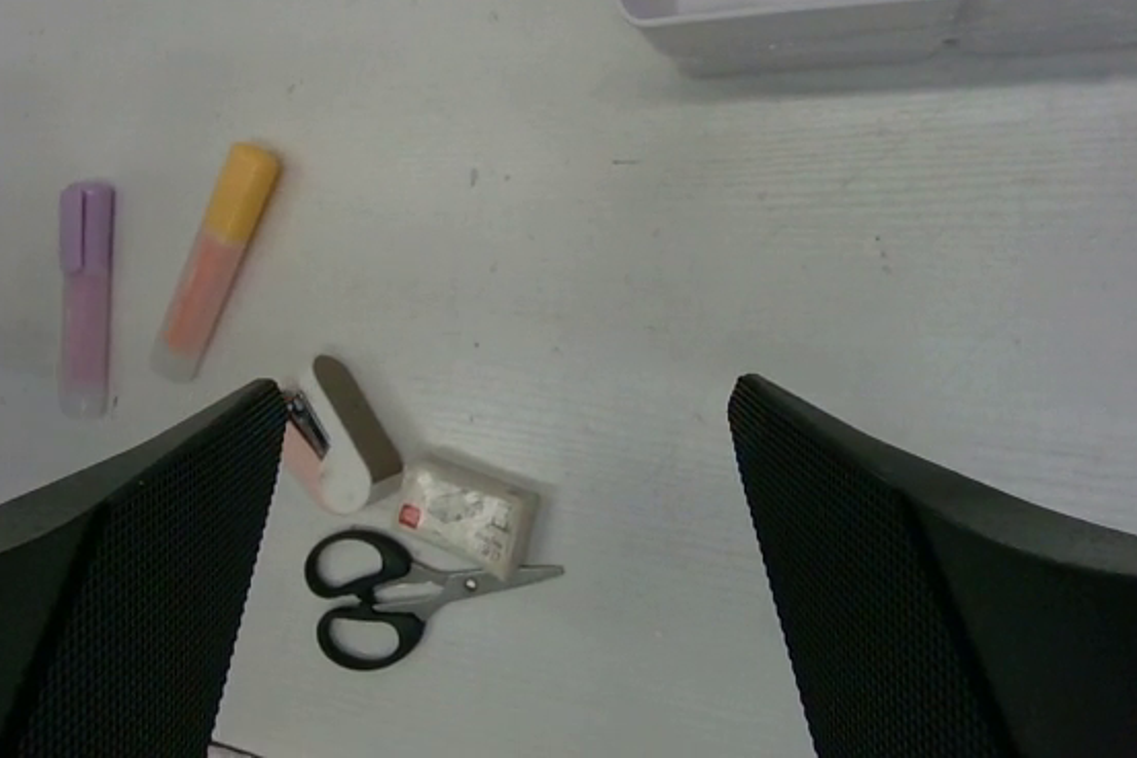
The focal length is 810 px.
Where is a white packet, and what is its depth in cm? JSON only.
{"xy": [467, 518], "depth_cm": 31.6}
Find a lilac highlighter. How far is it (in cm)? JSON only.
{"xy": [89, 296], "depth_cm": 40.0}
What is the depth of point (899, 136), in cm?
27.0
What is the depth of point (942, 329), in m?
0.265
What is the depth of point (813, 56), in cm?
26.4
